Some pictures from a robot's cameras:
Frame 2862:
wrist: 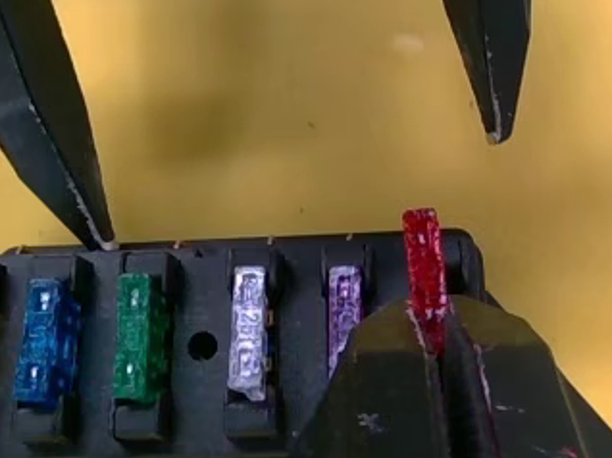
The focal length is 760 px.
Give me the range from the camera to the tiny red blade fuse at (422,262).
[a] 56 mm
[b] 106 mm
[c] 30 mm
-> [b] 106 mm
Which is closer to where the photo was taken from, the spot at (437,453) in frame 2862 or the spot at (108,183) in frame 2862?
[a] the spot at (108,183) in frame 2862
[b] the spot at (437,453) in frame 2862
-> [b] the spot at (437,453) in frame 2862
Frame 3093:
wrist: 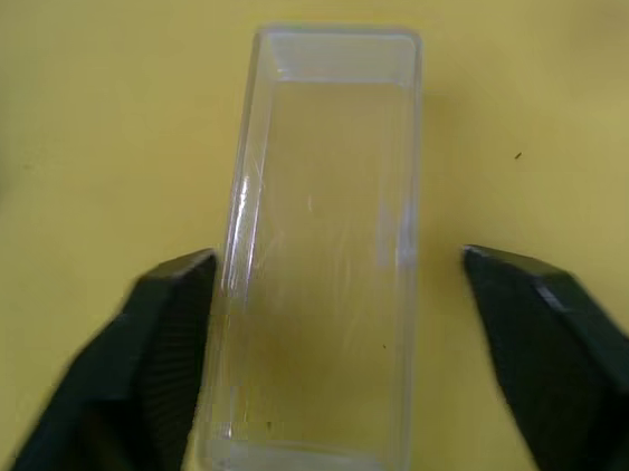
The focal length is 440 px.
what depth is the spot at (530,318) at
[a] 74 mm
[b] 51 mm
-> [a] 74 mm
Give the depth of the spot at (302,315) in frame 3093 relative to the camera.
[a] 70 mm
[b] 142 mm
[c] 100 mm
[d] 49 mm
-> [c] 100 mm
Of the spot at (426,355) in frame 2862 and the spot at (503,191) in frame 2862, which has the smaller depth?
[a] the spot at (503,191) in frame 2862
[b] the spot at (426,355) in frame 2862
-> [b] the spot at (426,355) in frame 2862
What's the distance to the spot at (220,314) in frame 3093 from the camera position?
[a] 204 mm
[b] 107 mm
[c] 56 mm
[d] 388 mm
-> [b] 107 mm
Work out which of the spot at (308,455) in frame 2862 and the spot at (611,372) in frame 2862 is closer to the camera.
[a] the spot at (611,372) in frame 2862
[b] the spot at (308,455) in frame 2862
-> [b] the spot at (308,455) in frame 2862
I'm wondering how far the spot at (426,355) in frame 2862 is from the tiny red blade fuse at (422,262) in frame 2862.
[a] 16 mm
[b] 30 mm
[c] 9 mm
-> [b] 30 mm
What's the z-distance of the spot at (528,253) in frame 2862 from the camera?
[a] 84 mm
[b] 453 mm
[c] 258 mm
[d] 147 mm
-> [d] 147 mm
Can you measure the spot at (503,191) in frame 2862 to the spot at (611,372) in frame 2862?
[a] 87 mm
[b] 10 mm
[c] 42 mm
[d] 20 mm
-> [c] 42 mm
